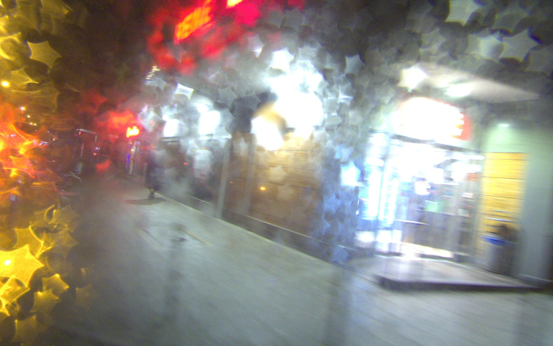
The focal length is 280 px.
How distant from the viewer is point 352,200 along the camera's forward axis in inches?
205

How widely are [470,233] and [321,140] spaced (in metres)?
3.79

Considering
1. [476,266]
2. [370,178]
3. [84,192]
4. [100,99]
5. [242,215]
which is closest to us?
[370,178]

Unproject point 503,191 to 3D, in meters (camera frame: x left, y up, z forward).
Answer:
(-4.57, -0.20, 5.75)

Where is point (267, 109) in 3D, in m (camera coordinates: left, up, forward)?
(0.26, 1.68, 7.03)

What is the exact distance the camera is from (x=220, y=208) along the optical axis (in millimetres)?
8249

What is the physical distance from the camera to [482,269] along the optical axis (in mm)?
5527

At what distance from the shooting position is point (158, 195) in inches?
451

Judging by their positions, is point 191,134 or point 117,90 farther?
point 117,90

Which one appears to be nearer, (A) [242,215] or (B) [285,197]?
(B) [285,197]

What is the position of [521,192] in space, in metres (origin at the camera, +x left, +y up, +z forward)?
(-4.74, -0.23, 5.53)

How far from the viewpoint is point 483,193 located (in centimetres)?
597

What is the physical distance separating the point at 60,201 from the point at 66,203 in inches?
5.8

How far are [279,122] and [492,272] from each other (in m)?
5.21

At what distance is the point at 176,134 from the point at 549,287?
39.0ft

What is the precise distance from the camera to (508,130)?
5759 mm

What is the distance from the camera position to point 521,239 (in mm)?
5332

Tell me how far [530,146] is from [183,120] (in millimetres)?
10623

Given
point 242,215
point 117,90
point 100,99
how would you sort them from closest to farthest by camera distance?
point 242,215
point 117,90
point 100,99

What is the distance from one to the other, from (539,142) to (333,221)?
4091mm

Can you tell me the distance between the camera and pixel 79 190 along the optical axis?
402 inches

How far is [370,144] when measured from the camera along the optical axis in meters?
5.26

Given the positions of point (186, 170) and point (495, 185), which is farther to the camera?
point (186, 170)
